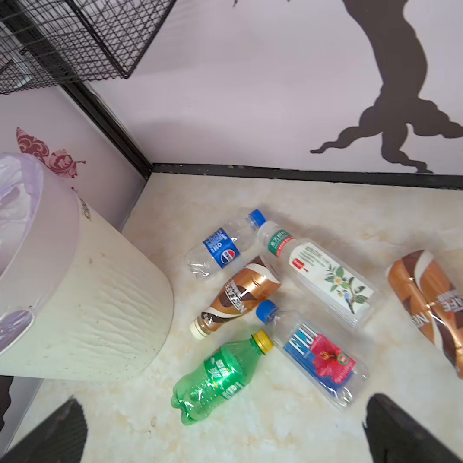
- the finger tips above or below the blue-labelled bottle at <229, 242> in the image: Below
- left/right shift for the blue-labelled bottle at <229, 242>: Right by 1.3 centimeters
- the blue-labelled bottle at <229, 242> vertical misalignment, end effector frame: Down by 13.0 centimeters
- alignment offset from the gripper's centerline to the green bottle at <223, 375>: Right by 0.2 centimeters, then down by 23.4 centimeters
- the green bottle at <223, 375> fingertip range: 31.8 centimeters
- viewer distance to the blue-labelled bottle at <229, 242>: 49.7 centimeters
